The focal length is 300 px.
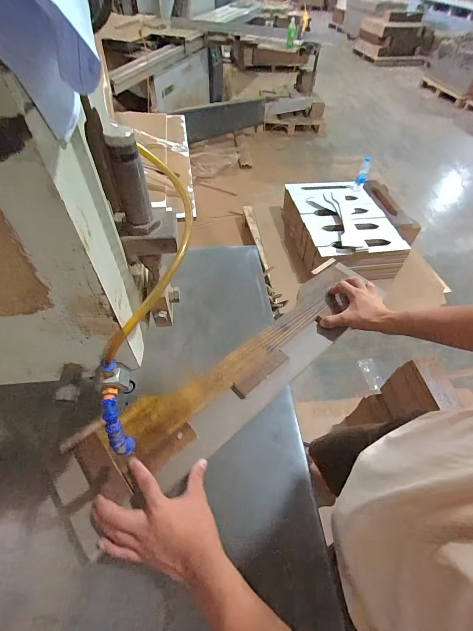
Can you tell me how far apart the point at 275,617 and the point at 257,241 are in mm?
1938

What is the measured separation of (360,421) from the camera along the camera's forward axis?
1.15 meters

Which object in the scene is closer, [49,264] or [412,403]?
[49,264]

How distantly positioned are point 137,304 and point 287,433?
1.076 ft

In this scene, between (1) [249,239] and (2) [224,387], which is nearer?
(2) [224,387]

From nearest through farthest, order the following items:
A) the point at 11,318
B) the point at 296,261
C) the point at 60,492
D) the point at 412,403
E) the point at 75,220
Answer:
the point at 75,220, the point at 11,318, the point at 60,492, the point at 412,403, the point at 296,261

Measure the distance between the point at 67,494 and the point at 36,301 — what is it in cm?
32.3

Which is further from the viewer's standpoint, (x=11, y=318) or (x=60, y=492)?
(x=60, y=492)

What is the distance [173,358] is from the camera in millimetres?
576

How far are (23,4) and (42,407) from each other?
50.6 centimetres

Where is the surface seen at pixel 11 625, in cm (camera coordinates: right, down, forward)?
(-25.9, 35.8, 34.3)

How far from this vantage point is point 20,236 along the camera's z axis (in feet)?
0.63

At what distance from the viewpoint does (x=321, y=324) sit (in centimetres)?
61.1

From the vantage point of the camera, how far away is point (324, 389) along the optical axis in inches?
65.45

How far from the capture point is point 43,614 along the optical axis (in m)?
0.35

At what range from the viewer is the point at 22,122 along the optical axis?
14.5 centimetres

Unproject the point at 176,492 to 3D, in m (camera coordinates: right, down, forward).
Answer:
(-0.081, 0.240, 0.403)

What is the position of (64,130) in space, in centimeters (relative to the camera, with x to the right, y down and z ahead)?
(-10.1, -10.9, 17.6)

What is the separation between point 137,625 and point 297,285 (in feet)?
5.24

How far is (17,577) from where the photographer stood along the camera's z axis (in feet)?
1.21

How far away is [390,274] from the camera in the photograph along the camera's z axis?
1.88 metres

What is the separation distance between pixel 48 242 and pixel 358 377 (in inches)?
66.93

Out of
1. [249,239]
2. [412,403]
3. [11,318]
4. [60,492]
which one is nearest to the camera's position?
[11,318]
